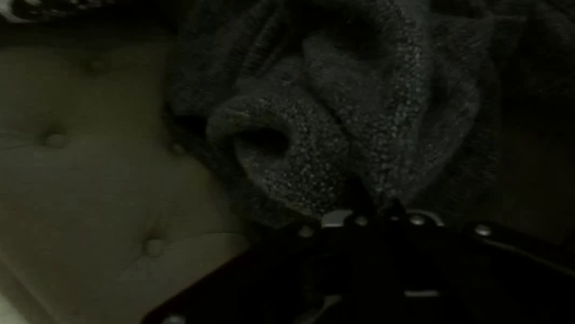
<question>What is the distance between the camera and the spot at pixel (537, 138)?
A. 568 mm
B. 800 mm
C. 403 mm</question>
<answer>C</answer>
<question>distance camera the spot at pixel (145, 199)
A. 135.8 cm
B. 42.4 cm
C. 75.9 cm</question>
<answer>B</answer>
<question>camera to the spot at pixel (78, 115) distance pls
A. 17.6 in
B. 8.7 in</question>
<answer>A</answer>
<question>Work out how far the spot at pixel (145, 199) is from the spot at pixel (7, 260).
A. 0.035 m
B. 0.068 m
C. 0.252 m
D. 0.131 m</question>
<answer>D</answer>
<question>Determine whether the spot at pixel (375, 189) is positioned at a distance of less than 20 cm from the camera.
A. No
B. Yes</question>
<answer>B</answer>
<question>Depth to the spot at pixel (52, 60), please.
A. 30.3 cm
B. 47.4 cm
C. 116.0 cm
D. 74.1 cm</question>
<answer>B</answer>
